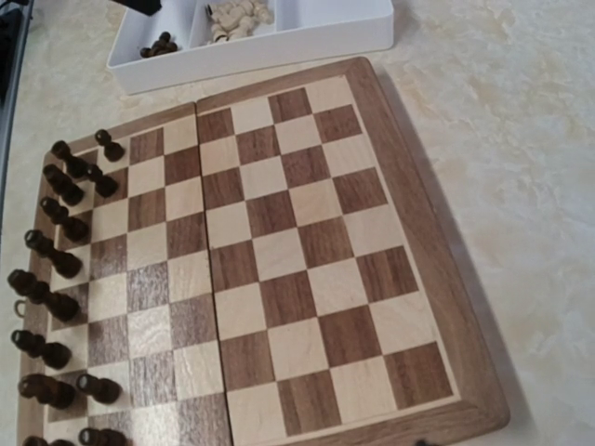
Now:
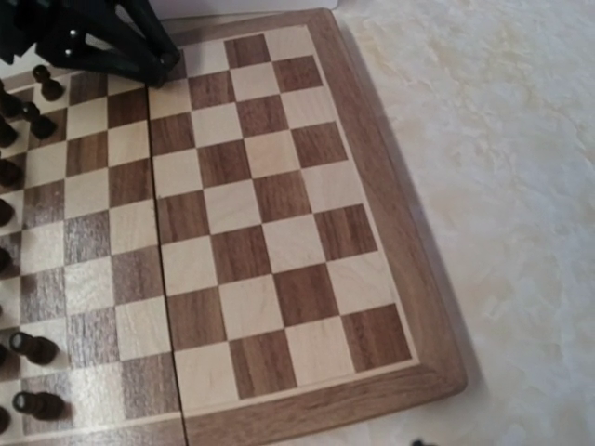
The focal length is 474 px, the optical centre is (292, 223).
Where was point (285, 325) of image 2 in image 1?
[330, 366]
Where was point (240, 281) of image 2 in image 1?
[287, 324]
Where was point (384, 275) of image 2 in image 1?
[425, 315]
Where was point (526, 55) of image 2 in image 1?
[567, 83]
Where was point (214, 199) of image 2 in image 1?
[262, 248]
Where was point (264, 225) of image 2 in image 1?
[309, 270]
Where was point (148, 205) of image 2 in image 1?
[202, 256]
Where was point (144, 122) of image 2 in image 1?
[197, 178]
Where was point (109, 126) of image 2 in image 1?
[166, 183]
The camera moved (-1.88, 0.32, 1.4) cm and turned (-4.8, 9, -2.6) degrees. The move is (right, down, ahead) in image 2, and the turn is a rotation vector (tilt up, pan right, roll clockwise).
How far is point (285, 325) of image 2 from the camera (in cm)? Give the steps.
In image 1: (330, 366)
Lens distortion: small
Corrected for the turn = (330, 366) rotated by (4.8, -9, 2.6) degrees = (250, 324)
Parallax in x = 250 - 285 = -35 px
Pixels from centre = 250 - 292 = -42 px
Depth = (focal length * move right - pixels from centre * move ahead) / parallax = (474 * (-1.88) - (-42) * 1.4) / (-35) = (-891.12 - (-58.8)) / (-35) = -832.32 / (-35) = 23.8 cm
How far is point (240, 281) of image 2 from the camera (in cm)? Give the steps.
In image 1: (287, 324)
Lens distortion: small
Corrected for the turn = (287, 324) rotated by (4.8, -9, 2.6) degrees = (209, 282)
Parallax in x = 209 - 240 = -31 px
Pixels from centre = 209 - 292 = -83 px
Depth = (focal length * move right - pixels from centre * move ahead) / parallax = (474 * (-1.88) - (-83) * 1.4) / (-31) = (-891.12 - (-116.2)) / (-31) = -774.92 / (-31) = 25.0 cm
